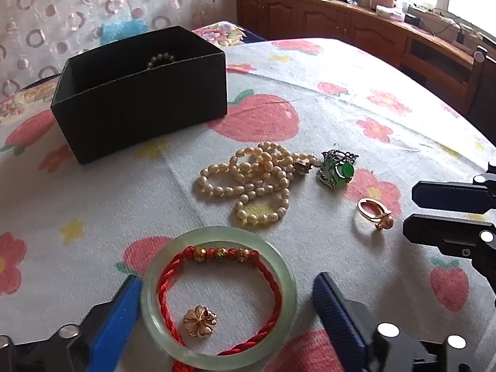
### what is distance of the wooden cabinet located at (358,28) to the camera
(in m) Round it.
1.03 m

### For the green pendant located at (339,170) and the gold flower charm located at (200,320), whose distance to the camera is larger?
The green pendant

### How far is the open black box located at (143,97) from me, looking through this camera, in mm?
165 mm

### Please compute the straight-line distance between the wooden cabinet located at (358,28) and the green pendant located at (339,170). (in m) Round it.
1.41 m

